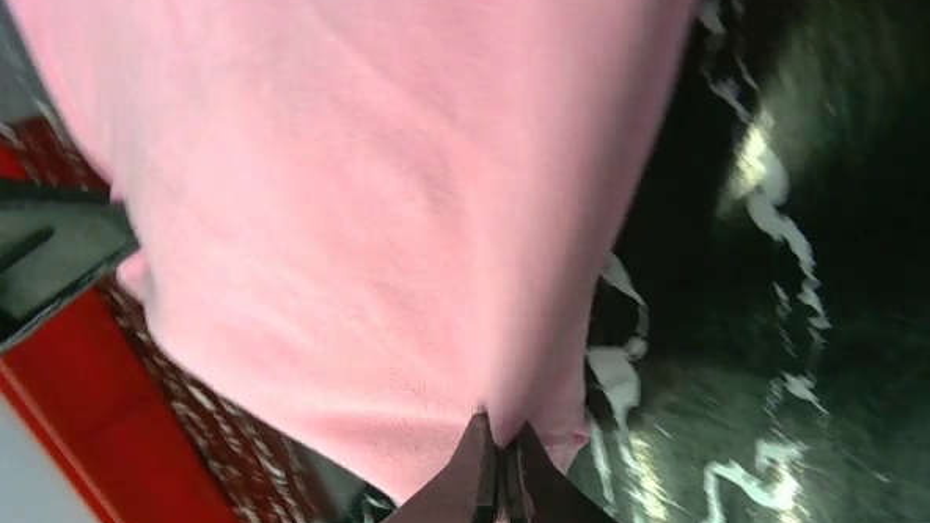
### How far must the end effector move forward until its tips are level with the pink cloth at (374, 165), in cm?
Approximately 5.4cm

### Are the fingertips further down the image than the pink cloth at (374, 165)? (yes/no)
Yes

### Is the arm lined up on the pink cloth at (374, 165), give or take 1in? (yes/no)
No

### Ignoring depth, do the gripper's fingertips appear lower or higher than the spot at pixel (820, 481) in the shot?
Higher

